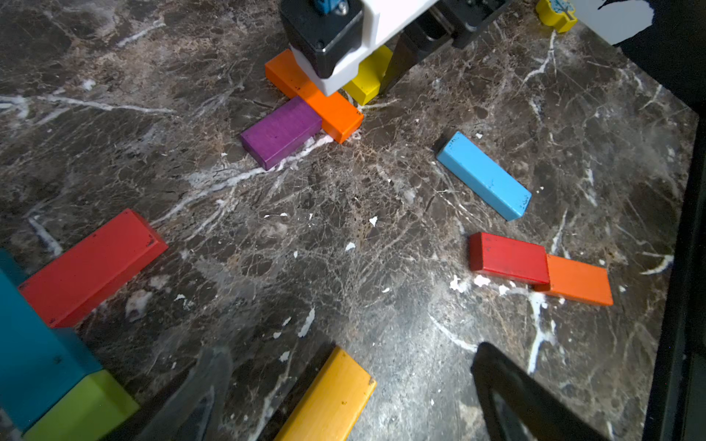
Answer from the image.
Looking at the picture, what's the actual width of the cyan block at (462,157) in millimetres? Just the number.
Answer:
32
How far is the cyan block at (462,157) located from the red block at (72,285) in millimetres? Just the number.
Answer:
279
So how long's the cyan block at (462,157) in millimetres? Just the number.
Answer:
87
